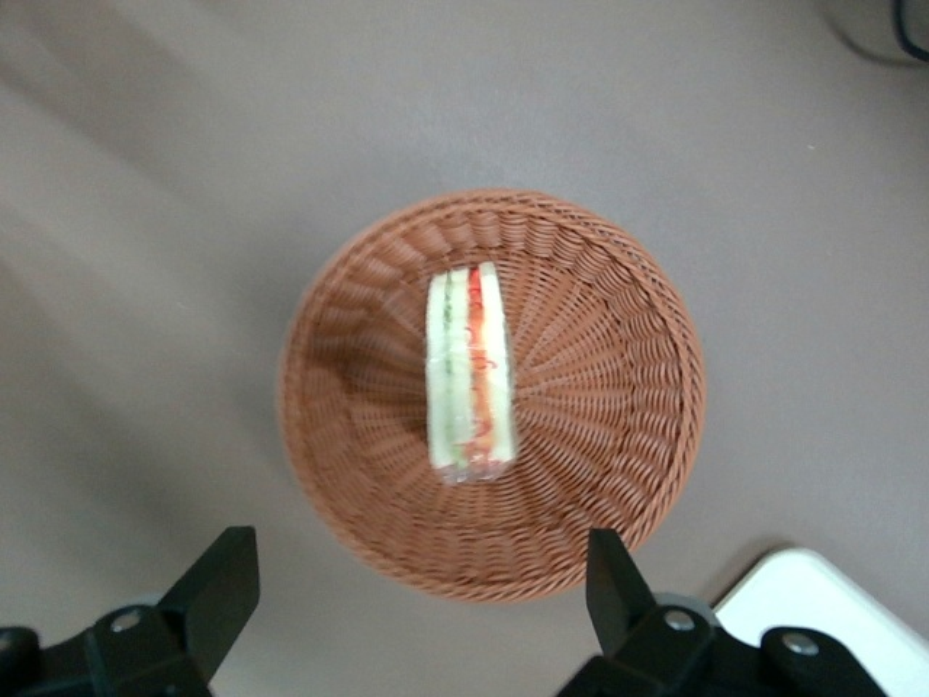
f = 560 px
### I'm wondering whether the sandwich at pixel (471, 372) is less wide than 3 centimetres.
No.

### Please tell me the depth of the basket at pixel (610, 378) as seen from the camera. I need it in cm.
Roughly 42.5 centimetres.

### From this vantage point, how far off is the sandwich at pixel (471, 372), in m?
Roughly 0.344 metres.

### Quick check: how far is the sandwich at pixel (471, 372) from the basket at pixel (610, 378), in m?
Roughly 0.133 metres.

